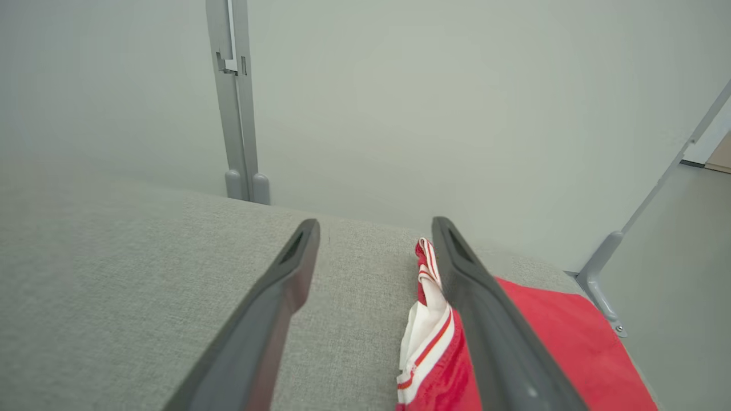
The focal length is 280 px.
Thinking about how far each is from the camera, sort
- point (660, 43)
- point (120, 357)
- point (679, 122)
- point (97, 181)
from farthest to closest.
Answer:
1. point (679, 122)
2. point (660, 43)
3. point (97, 181)
4. point (120, 357)

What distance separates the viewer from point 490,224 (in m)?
0.736

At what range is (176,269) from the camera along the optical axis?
0.867 feet

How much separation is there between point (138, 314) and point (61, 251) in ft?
0.411

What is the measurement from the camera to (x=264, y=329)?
2.64 inches

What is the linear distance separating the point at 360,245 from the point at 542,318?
0.653 feet

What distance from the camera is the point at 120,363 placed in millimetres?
189

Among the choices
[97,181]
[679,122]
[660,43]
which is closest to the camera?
[97,181]

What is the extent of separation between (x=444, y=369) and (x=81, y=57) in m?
0.878

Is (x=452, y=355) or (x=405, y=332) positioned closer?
(x=452, y=355)

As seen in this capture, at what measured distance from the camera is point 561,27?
1.649ft

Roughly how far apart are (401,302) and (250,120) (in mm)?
542

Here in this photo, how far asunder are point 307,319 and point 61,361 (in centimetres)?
17.2

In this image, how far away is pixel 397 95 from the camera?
0.583m

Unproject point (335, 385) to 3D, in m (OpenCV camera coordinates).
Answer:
(-0.022, 0.132, 0.203)

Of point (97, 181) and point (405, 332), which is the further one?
point (97, 181)

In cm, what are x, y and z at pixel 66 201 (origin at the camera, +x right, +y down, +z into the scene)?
(-36.0, -0.3, 32.3)

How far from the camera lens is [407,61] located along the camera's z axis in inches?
21.64

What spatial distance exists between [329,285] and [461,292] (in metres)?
0.215

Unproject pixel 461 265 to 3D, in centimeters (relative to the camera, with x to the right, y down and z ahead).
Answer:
(2.9, 1.9, 8.6)

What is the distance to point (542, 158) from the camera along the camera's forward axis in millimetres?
635

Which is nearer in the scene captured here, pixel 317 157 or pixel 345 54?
pixel 345 54

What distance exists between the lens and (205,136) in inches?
25.84
